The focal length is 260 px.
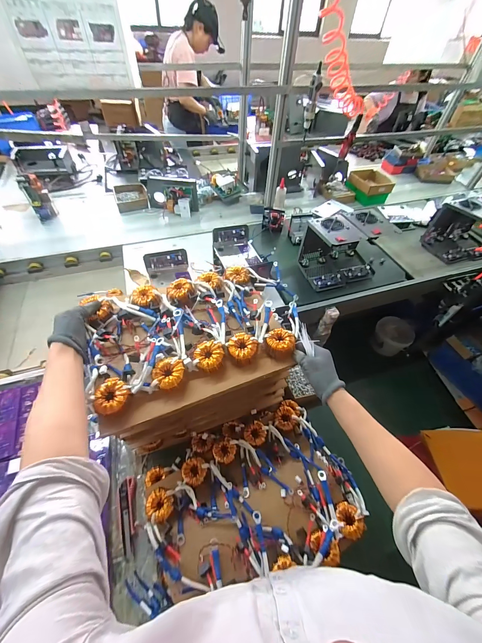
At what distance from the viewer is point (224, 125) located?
2.098 meters

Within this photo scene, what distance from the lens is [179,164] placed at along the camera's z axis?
68.91 inches

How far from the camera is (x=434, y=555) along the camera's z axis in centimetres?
29.4

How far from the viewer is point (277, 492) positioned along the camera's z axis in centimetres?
58.7

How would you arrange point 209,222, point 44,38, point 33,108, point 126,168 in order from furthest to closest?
point 33,108, point 126,168, point 209,222, point 44,38

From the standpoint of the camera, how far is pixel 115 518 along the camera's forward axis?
0.583m

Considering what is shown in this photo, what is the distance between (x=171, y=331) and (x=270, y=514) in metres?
0.455

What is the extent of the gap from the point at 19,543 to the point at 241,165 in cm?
174.9

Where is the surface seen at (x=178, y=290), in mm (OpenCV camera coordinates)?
(-145, -73, 596)

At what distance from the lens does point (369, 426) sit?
437 millimetres

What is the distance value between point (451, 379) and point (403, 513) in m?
1.645

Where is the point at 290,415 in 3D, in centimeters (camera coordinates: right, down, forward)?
(13.0, 24.7, 67.6)

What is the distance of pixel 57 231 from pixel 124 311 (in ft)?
4.269

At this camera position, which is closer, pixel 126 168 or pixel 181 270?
pixel 181 270

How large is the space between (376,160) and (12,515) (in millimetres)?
2731

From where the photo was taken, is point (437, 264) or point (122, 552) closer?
point (122, 552)

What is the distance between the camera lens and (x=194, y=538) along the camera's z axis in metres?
0.535

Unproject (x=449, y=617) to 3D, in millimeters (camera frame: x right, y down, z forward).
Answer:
(176, 250, 217)

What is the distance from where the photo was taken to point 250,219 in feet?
4.409

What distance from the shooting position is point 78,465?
312 mm

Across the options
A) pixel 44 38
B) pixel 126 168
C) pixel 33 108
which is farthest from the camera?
pixel 33 108

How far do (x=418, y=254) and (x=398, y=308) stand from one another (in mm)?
532

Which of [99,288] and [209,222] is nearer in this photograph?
[99,288]
